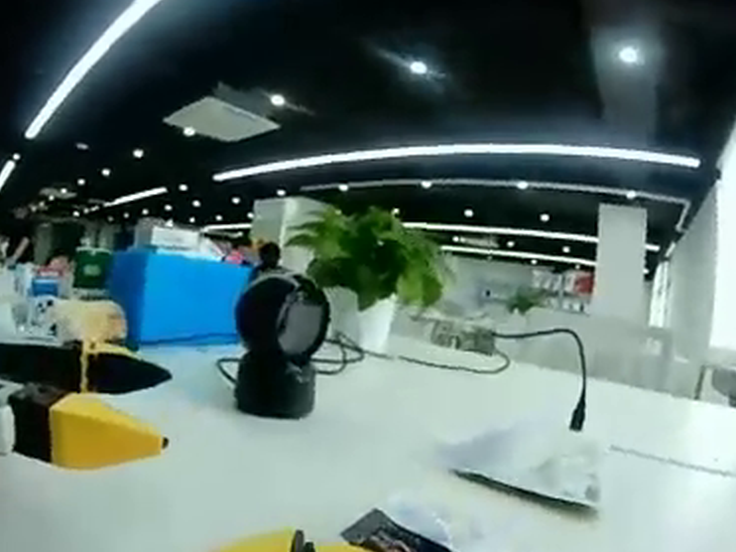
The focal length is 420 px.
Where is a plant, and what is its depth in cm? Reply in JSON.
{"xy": [368, 255], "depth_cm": 84.5}
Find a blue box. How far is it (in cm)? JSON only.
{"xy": [177, 298], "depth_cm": 65.7}
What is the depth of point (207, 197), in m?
5.489
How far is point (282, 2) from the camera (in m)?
2.263
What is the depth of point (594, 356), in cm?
95.1
